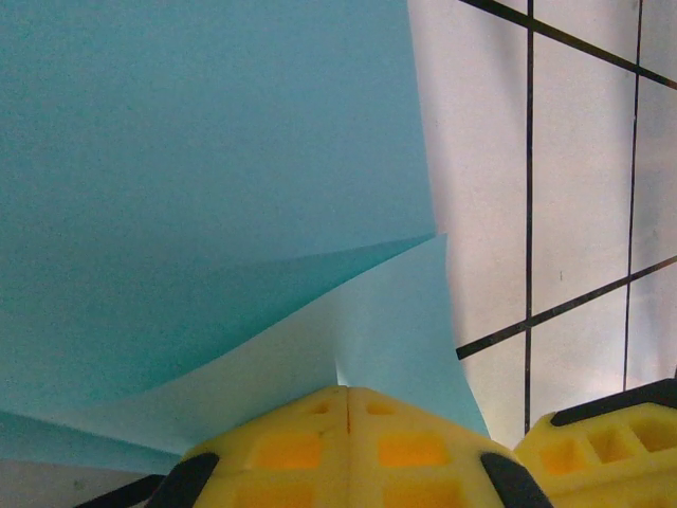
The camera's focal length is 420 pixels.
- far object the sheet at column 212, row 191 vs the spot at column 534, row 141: The spot at column 534, row 141.
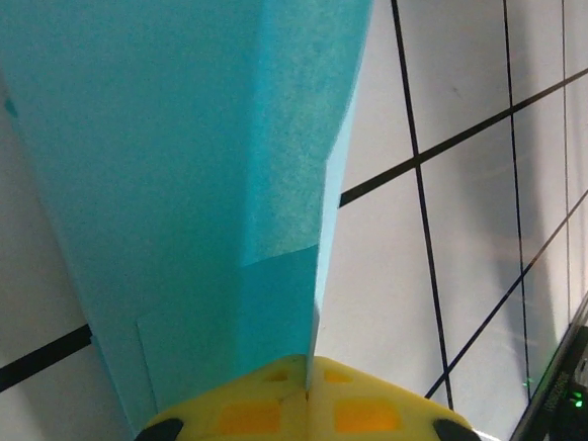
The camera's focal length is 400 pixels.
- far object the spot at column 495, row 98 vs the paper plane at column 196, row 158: The spot at column 495, row 98.
